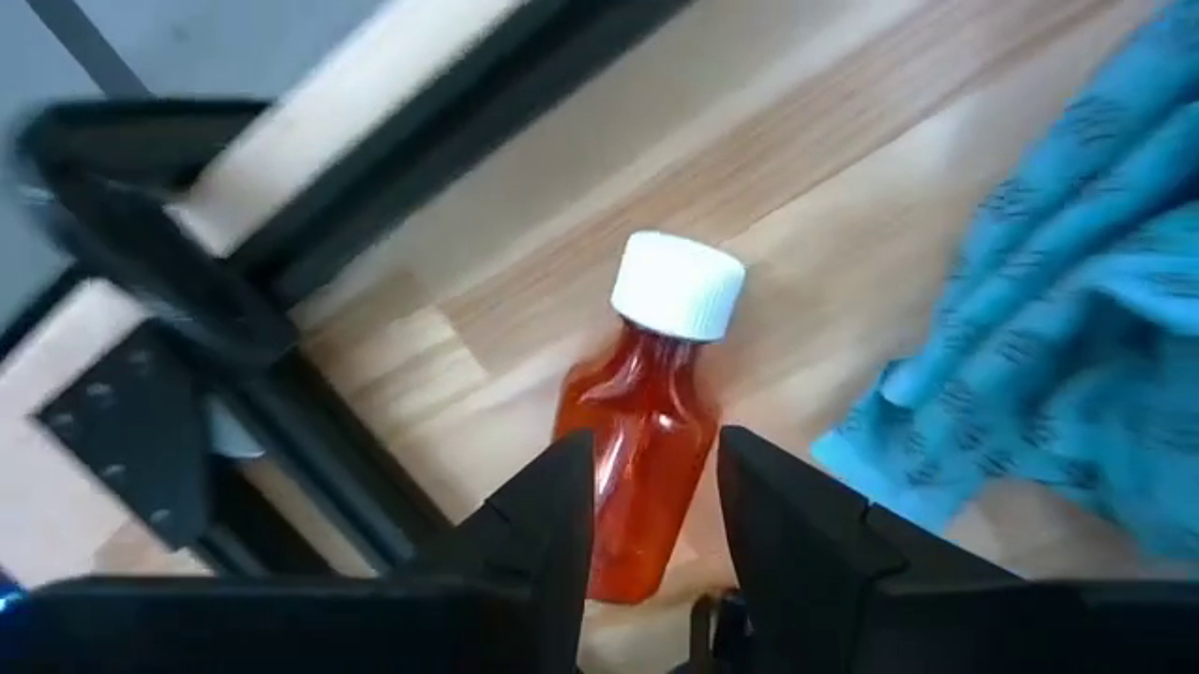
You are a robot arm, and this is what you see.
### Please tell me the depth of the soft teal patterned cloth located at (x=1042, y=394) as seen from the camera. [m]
The soft teal patterned cloth located at (x=1042, y=394) sits about 0.150 metres away.

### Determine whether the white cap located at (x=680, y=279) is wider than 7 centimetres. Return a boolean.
False

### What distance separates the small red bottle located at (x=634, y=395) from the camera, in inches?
Roughly 5.9 inches from the viewpoint.

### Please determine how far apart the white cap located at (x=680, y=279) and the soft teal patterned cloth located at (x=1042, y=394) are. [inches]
Just about 3.8 inches.

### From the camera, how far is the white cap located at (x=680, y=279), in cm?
The camera is 14.0 centimetres from the white cap located at (x=680, y=279).

